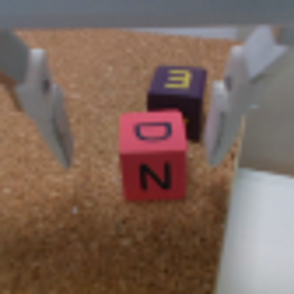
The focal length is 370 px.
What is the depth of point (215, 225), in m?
0.189
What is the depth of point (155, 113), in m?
0.199
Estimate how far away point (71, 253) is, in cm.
17.9
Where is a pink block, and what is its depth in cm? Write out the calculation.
Pixel: (152, 145)
Edges: (154, 113), (154, 197)
Span in the image = 197 - 113 = 84 px
Actual span ≈ 4.5 cm
Distance from the camera = focal length · actual span / span in the image = 370 · 4.5 / 84 = 19.8 cm
